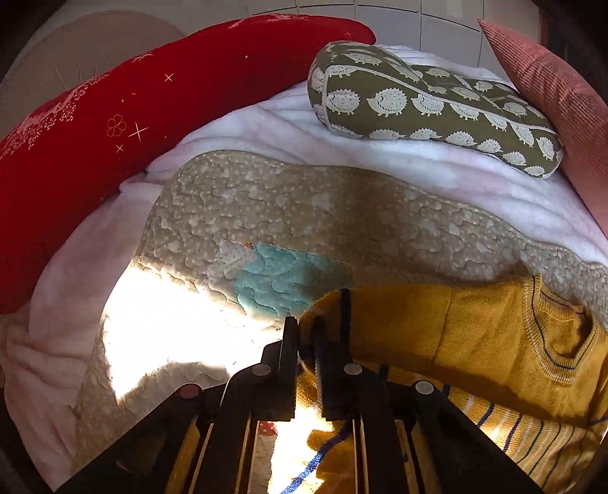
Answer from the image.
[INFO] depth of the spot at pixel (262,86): 31cm.
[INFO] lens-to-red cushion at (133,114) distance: 21cm.
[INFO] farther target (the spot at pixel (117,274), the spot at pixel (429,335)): The spot at pixel (117,274).
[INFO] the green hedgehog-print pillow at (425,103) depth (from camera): 19cm.
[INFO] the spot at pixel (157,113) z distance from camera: 23cm.
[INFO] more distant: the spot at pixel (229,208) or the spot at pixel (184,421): The spot at pixel (229,208).
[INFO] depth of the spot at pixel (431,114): 19cm.
